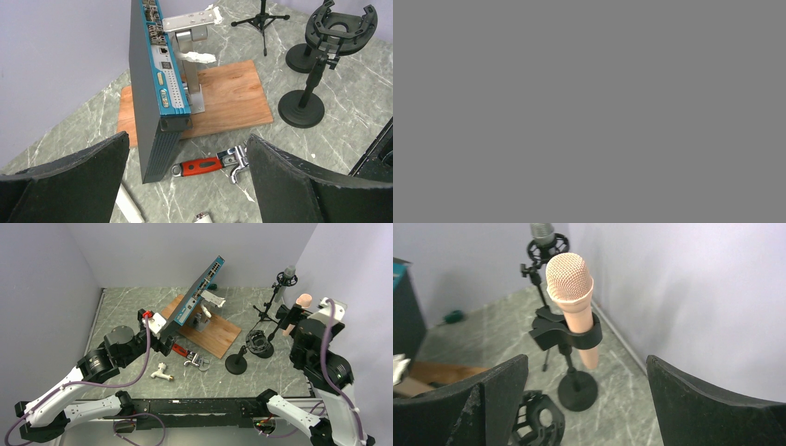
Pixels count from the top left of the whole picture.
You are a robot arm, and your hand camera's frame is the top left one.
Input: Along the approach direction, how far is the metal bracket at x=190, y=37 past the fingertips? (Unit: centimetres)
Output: Still 27.5 centimetres.
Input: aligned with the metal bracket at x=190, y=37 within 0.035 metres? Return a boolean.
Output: false
